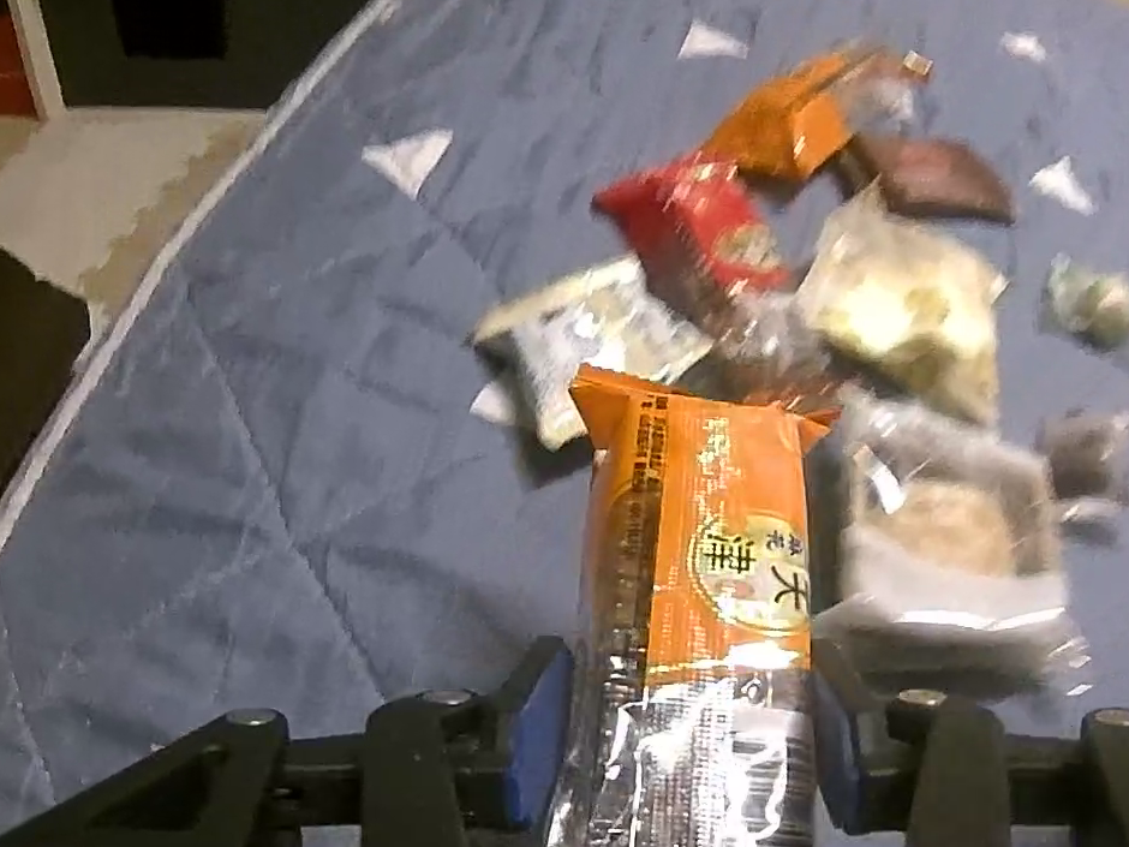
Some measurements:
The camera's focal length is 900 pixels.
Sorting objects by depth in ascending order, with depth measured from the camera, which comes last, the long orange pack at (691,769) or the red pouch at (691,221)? The red pouch.
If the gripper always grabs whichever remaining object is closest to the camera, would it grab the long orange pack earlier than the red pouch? Yes.
